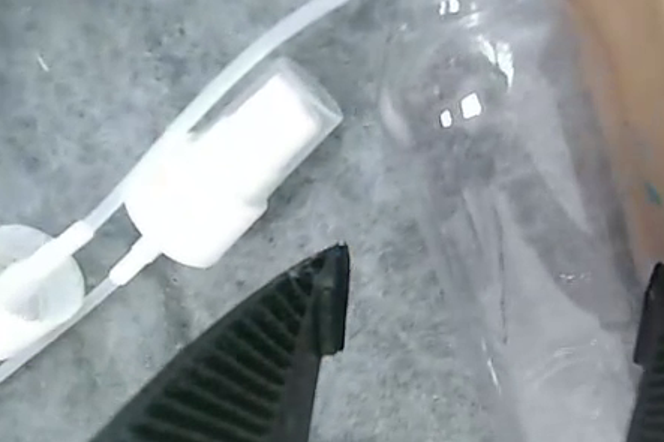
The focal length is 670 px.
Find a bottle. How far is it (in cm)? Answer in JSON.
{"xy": [483, 105], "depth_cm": 15.0}
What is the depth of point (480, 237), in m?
0.159
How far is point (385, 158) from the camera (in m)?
0.151
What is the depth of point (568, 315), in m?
0.167
